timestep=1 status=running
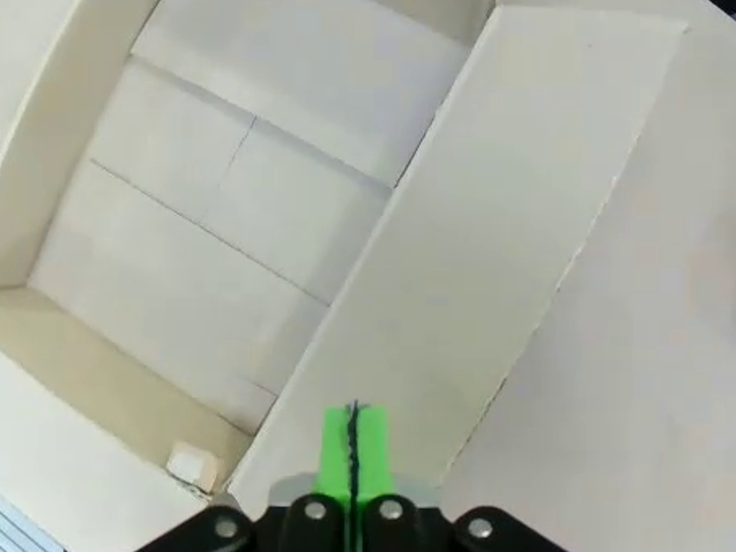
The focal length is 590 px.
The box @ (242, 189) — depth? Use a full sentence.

The camera sees the box @ (242, 189) at a depth of 42.8 cm.

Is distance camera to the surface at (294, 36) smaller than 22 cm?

No

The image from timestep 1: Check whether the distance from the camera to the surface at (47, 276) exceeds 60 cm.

No

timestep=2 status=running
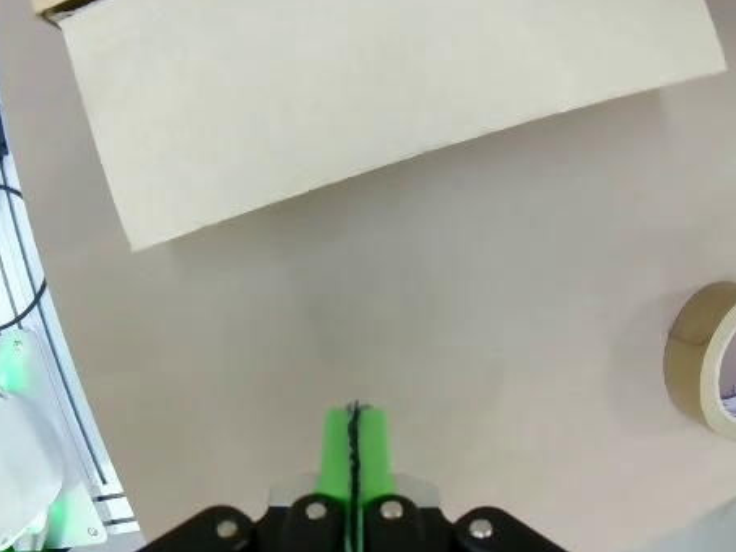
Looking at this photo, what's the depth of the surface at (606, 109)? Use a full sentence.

The surface at (606, 109) has a depth from the camera of 36.8 cm.

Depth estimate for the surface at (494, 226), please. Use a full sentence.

Looking through the camera, the surface at (494, 226) is about 37.2 cm away.

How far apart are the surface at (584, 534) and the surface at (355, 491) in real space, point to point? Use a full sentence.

The surface at (584, 534) and the surface at (355, 491) are 37.3 cm apart.

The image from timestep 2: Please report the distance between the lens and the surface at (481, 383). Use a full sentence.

From the lens, the surface at (481, 383) is about 38.4 cm away.

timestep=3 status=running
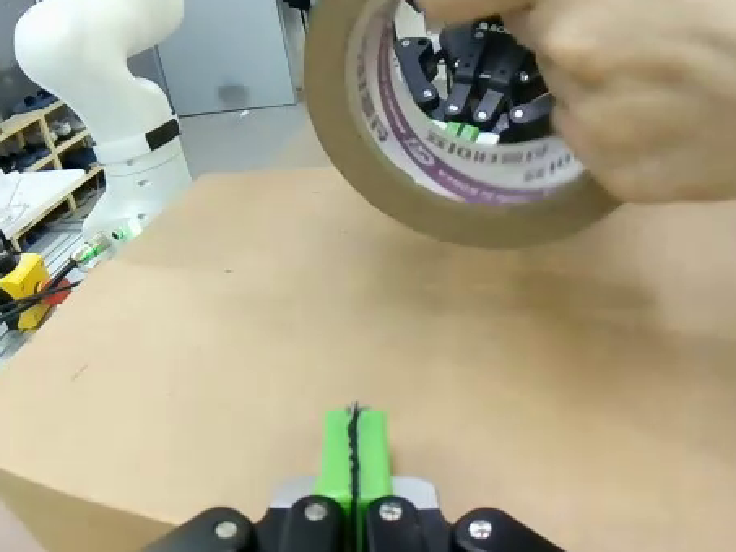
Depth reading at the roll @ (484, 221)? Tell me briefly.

The depth of the roll @ (484, 221) is 19.7 cm.

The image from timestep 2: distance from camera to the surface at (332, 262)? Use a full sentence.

The distance from the camera to the surface at (332, 262) is 36.8 cm.

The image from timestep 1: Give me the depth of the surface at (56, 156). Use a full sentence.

Looking through the camera, the surface at (56, 156) is about 40.3 cm away.

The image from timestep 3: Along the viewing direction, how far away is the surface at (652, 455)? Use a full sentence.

The surface at (652, 455) appears at a camera distance of 15.1 cm.

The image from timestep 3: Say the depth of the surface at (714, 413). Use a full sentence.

The surface at (714, 413) has a depth from the camera of 15.9 cm.

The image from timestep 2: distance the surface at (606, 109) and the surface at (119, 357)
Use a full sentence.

The direct distance between the surface at (606, 109) and the surface at (119, 357) works out to 37.6 cm.

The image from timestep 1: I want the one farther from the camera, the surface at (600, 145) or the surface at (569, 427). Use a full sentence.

Of the surface at (600, 145) and the surface at (569, 427), the more remote from the camera is the surface at (569, 427).

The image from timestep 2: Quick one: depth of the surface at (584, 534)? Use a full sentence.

From where the picture was taken, the surface at (584, 534) is about 40.5 cm away.

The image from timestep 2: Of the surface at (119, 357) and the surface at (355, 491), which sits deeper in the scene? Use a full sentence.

Of the surface at (119, 357) and the surface at (355, 491), the more remote from the camera is the surface at (119, 357).

